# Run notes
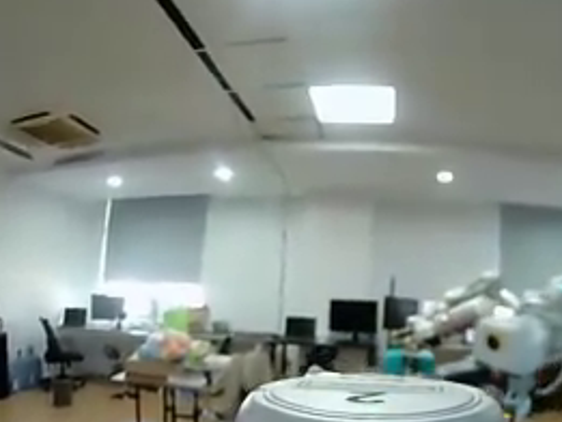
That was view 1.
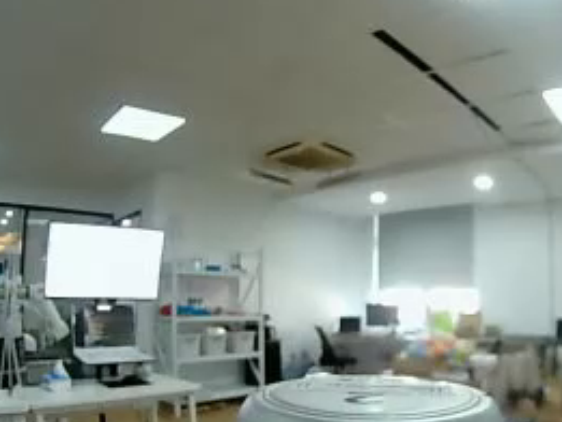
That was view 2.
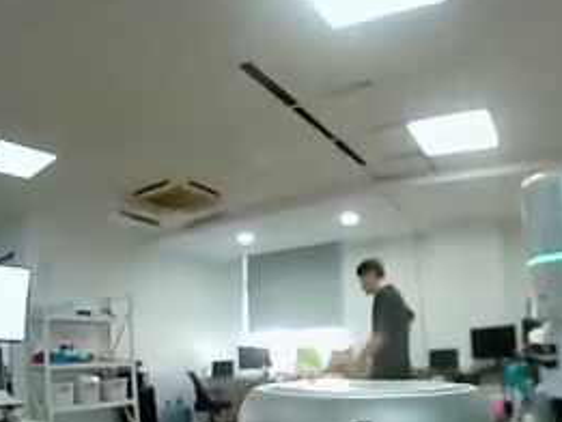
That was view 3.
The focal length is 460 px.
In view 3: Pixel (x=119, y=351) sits 4.9 m from the camera.
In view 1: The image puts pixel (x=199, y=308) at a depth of 5.1 m.
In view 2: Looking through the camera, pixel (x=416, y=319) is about 5.4 m away.
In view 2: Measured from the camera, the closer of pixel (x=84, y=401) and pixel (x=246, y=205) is pixel (x=84, y=401).
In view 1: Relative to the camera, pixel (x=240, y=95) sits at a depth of 3.4 m.
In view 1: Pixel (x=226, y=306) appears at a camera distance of 5.1 m.
